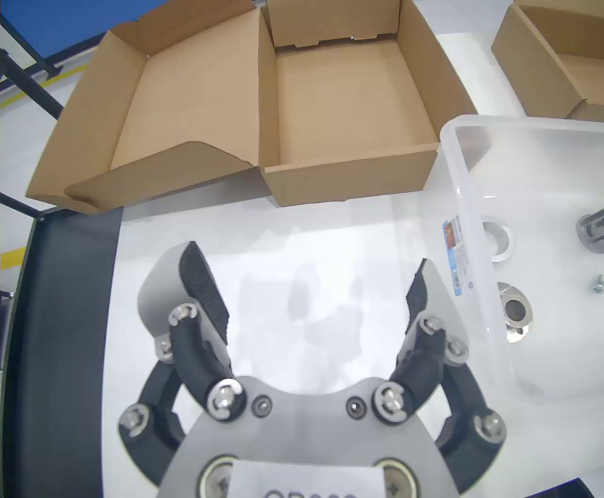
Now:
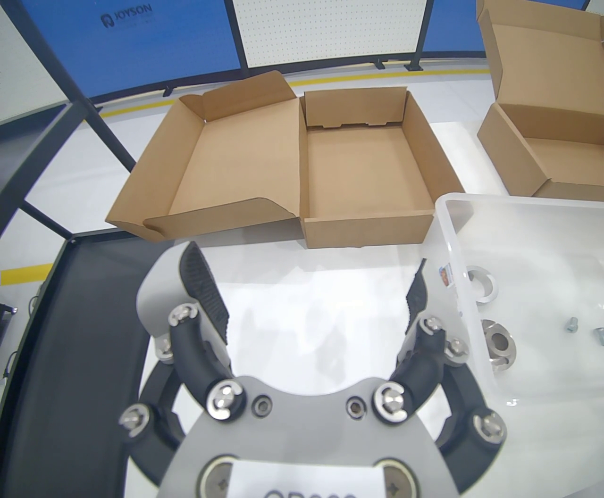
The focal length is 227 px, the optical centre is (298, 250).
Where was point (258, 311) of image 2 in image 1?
[224, 288]
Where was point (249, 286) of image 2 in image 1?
[213, 259]
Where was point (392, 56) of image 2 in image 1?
out of view
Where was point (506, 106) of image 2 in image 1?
[527, 9]
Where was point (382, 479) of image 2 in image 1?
on the gripper
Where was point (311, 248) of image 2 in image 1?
[284, 206]
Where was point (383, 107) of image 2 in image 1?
[373, 14]
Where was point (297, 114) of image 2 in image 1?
[258, 31]
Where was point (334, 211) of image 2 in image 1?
[312, 157]
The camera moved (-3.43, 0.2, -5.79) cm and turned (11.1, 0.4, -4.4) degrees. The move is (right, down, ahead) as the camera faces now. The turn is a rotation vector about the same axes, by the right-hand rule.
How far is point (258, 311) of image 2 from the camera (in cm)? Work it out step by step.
Match in image 1: (224, 288)
Lens distortion: small
With the camera's turn undone = (224, 288) rotated by (-11.1, -0.4, 4.4) degrees = (214, 329)
Disparity in x = 214 − 258 = -44 px
Pixels from centre = 214 − 298 = -84 px
Depth = (focal length × move right − pixels from centre × move ahead) ÷ disparity = (227 × (-3.43) − (-84) × (-5.79)) ÷ (-44) = (-778.61 − 486.36) ÷ (-44) = -1264.97 ÷ (-44) = 28.7 cm
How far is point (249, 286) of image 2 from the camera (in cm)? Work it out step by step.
Match in image 1: (213, 259)
Lens distortion: small
With the camera's turn undone = (213, 259) rotated by (-11.1, -0.4, 4.4) degrees = (207, 297)
Disparity in x = 207 − 249 = -42 px
Pixels from centre = 207 − 298 = -91 px
Depth = (focal length × move right − pixels from centre × move ahead) ÷ disparity = (227 × (-3.43) − (-91) × (-5.79)) ÷ (-42) = (-778.61 − 526.89) ÷ (-42) = -1305.5 ÷ (-42) = 31.1 cm
